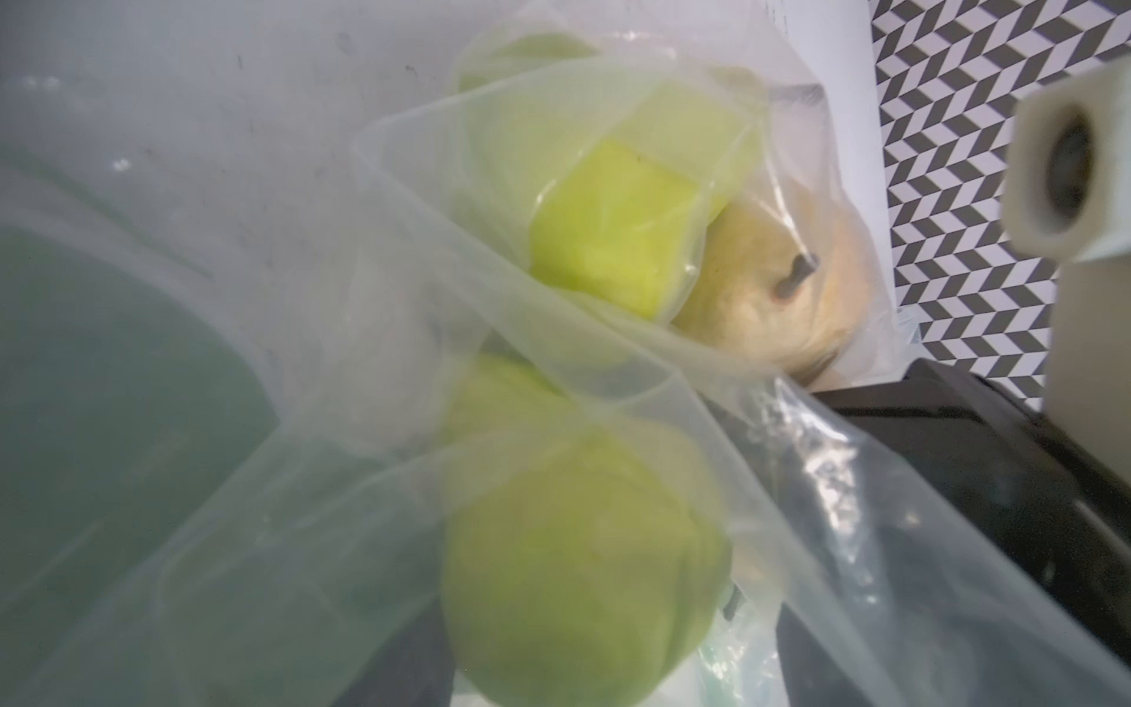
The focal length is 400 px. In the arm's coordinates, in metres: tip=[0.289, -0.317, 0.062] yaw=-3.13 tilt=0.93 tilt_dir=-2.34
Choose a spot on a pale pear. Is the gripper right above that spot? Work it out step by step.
Pale pear: at (763, 305)
Where the gripper would land: (500, 554)
Offset right in the picture ≈ 0.036 m
Offset up in the picture ≈ 0.067 m
Picture right, in the arm's axes = (cos(yaw), sin(yaw)) = (cos(-3.13), sin(-3.13)) = (-1.000, -0.012)
Picture up, in the arm's axes = (-sin(yaw), cos(yaw)) = (0.012, -1.000)
Move = offset right · picture right + offset up · picture up = 0.036 · (-1.000, -0.012) + 0.067 · (0.012, -1.000) = (-0.035, -0.067) m
Goal = tip + move = (0.289, -0.317) + (-0.035, -0.067) = (0.254, -0.384) m
Distance to move = √((-0.035)² + (-0.067)²) = 0.076 m
Lined up (within 0.02 m)? 0.076 ≥ 0.02, so no
